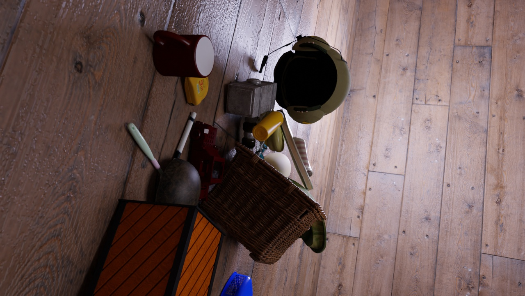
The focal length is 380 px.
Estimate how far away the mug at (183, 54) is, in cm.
65.4
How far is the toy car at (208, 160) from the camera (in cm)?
80.9
